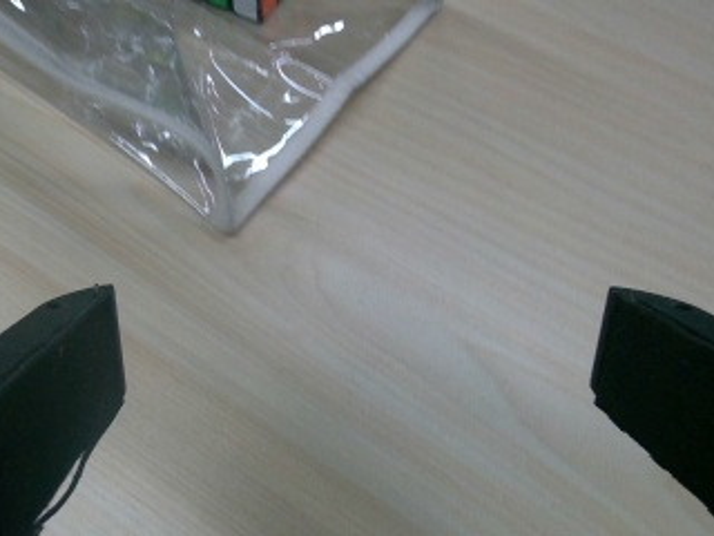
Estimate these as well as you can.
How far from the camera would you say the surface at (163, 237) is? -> Roughly 20.3 cm from the viewpoint.
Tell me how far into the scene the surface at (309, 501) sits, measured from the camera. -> It's about 16.8 cm away.
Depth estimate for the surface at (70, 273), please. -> About 19.0 cm from the camera.
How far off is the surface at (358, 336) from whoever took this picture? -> I'd say 19.7 cm.
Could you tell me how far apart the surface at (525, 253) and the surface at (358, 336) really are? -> I'd say 8.7 cm.
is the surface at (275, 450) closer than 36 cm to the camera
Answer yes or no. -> Yes
